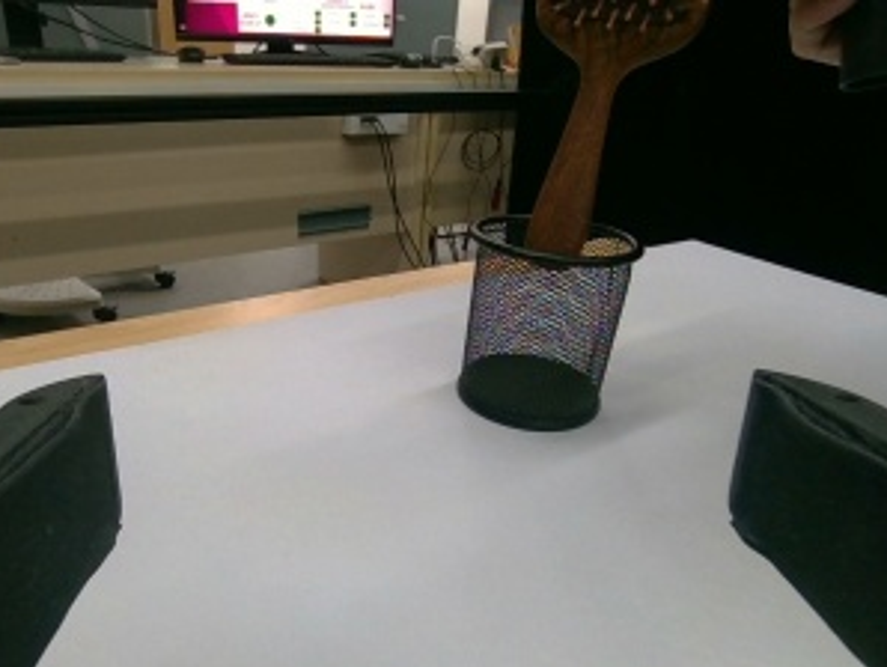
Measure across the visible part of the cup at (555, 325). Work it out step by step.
Actual size ≈ 7.7 cm
Opposite edges: (467, 315), (615, 332)
Size in pixels = √((615 - 467)² + (332 - 315)²) = 149 px
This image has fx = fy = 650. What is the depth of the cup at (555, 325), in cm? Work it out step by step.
Depth = focal length · actual size / size in pixels = 650 · 7.7 / 149 = 33.6 cm
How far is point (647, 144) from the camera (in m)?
1.38
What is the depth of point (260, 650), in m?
0.22
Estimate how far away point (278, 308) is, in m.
0.54
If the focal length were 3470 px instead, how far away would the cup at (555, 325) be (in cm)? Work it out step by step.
Depth = focal length · actual size / size in pixels = 3470 · 7.7 / 149 = 179.3 cm
